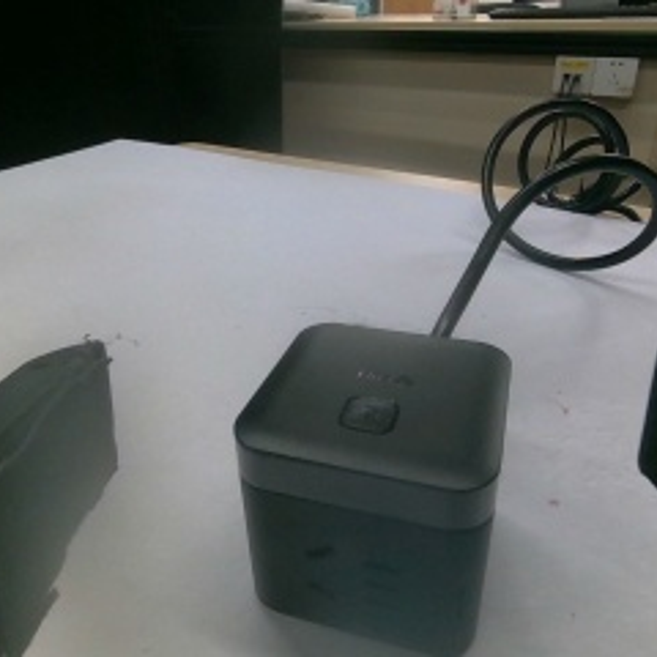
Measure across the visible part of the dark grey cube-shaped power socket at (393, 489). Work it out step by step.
True span ≈ 5.4 cm
Edge pixels: (241, 469), (491, 503)
Span in pixels = √((491 − 241)² + (503 − 469)²) = 252 px
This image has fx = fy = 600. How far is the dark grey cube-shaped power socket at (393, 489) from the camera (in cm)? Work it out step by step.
Distance = focal length × true span ÷ span in pixels = 600 × 5.4 ÷ 252 = 12.9 cm
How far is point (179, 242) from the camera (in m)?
0.397
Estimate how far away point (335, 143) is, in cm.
177.9
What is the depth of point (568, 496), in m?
0.190
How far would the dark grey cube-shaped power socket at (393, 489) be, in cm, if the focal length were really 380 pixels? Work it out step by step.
Distance = focal length × true span ÷ span in pixels = 380 × 5.4 ÷ 252 = 8.1 cm
